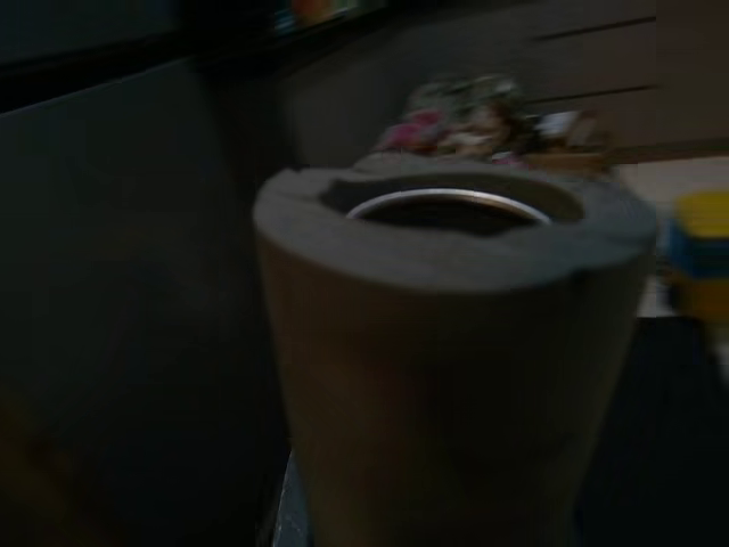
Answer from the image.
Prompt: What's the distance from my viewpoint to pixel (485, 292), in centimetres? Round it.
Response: 5

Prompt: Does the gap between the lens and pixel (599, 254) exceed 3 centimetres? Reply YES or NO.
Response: YES.

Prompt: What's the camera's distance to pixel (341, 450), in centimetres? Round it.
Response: 7

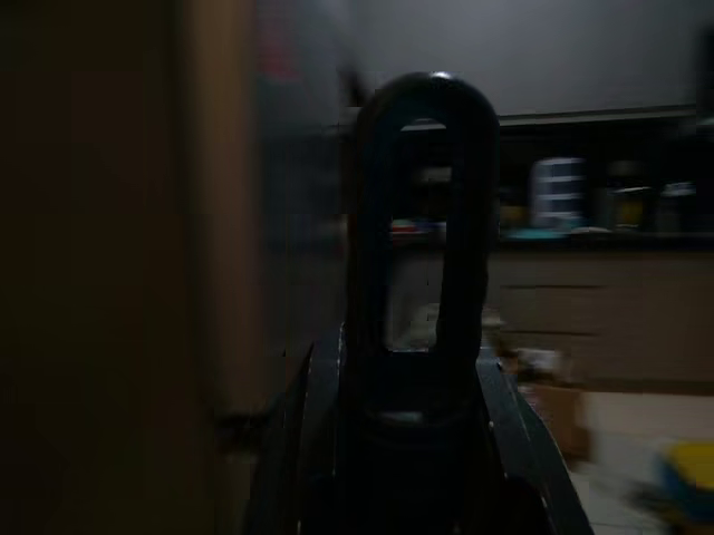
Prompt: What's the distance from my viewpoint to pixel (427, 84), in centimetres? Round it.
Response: 7

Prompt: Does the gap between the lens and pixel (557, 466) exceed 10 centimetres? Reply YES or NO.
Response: NO.

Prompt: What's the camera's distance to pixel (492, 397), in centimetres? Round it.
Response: 7

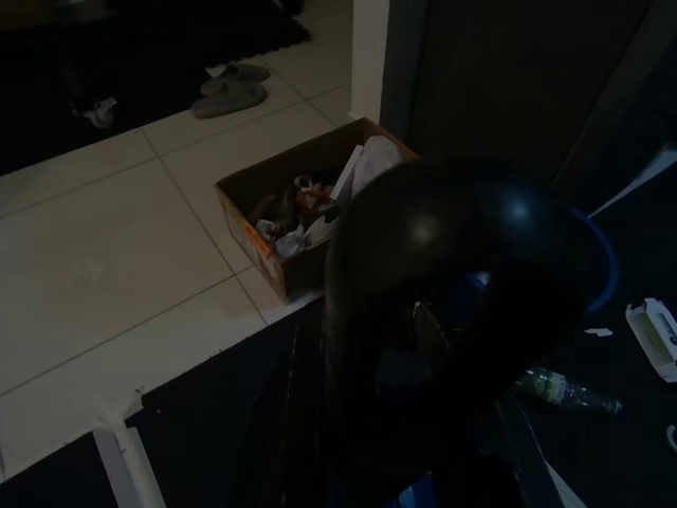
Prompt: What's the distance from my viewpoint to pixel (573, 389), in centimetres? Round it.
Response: 79

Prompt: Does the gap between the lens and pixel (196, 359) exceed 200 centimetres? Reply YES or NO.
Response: NO.

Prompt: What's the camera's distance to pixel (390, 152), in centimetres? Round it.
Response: 104

